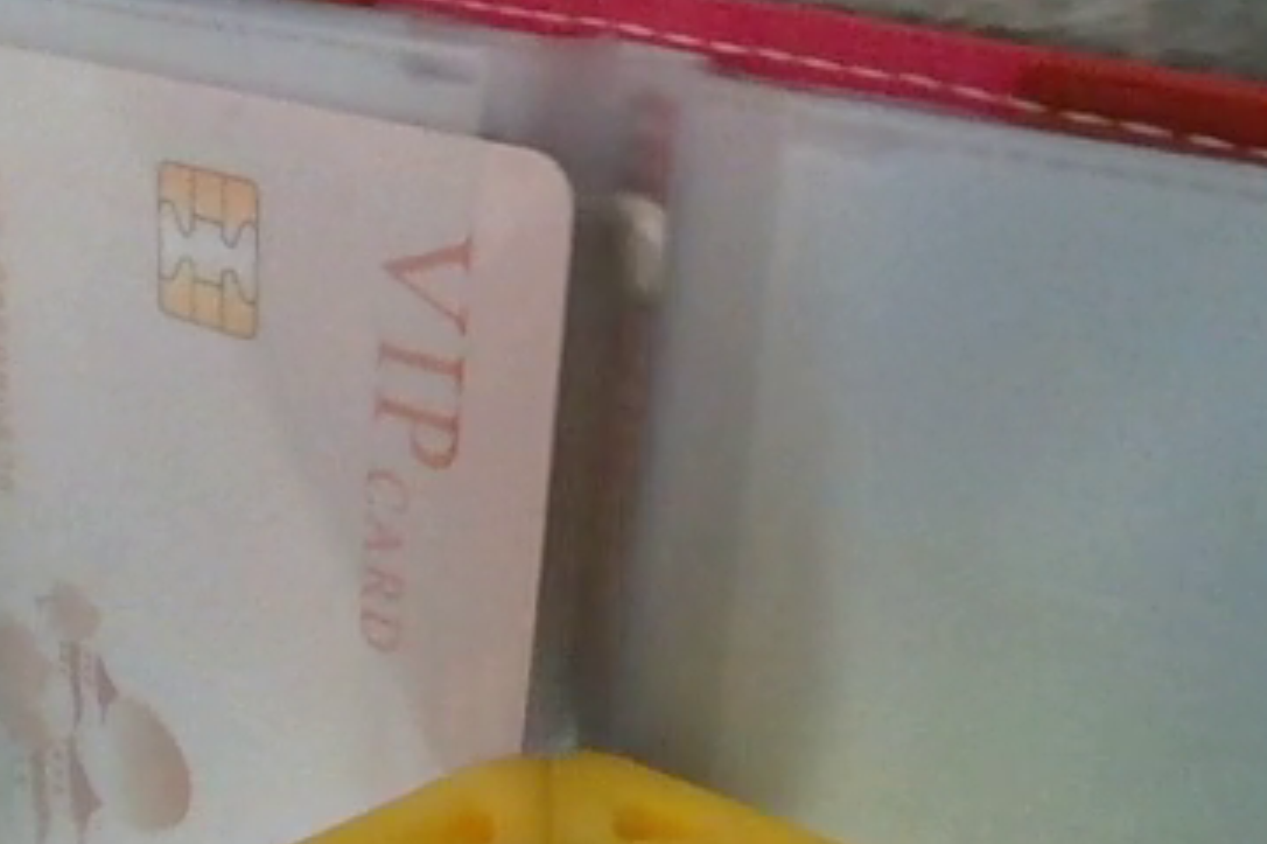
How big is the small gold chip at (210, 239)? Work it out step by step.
Physical size ≈ 1.2 cm
Opposite edges: (210, 169), (210, 327)
Size in the image = 327 - 169 = 158 px
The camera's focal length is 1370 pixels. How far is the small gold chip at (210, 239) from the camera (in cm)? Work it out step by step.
Distance from the camera = focal length · physical size / size in the image = 1370 · 1.2 / 158 = 10.4 cm
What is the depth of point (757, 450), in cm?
8.7
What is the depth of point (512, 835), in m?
0.078
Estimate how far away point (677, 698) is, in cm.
9.4
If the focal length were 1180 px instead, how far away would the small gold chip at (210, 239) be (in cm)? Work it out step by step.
Distance from the camera = focal length · physical size / size in the image = 1180 · 1.2 / 158 = 9.0 cm
